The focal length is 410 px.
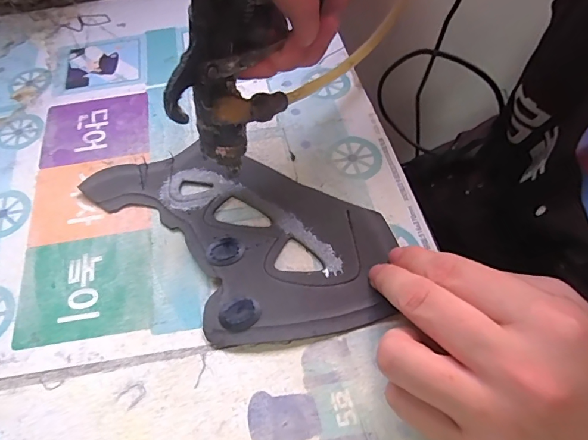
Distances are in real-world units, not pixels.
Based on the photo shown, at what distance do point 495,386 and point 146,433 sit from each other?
16.6cm

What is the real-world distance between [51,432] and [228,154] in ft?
0.608

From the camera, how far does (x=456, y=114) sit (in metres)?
0.984

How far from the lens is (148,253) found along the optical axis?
262 mm

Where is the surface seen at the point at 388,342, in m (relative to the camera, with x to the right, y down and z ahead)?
(0.040, 0.054, 0.184)

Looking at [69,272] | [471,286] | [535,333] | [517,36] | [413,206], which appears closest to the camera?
[535,333]

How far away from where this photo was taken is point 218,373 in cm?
22.1

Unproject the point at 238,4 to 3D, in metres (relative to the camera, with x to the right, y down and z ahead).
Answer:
(-0.029, -0.106, 0.207)

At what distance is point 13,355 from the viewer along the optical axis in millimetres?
222

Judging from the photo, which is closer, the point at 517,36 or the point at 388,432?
the point at 388,432

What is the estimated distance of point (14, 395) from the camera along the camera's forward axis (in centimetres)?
20.8

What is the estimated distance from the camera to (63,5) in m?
0.421

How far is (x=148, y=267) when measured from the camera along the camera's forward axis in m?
0.257

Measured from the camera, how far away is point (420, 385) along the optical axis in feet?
0.577

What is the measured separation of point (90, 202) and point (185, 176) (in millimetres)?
71

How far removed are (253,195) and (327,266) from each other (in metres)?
0.073

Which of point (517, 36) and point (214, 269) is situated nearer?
point (214, 269)

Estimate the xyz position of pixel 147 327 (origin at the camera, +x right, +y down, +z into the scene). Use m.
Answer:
(-0.088, 0.064, 0.234)

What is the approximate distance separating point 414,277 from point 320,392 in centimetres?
7.8

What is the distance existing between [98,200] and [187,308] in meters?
0.109

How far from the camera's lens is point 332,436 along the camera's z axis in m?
0.206

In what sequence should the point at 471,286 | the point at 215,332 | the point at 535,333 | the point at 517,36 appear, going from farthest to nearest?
the point at 517,36, the point at 215,332, the point at 471,286, the point at 535,333

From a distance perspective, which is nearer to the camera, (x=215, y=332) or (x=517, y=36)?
(x=215, y=332)
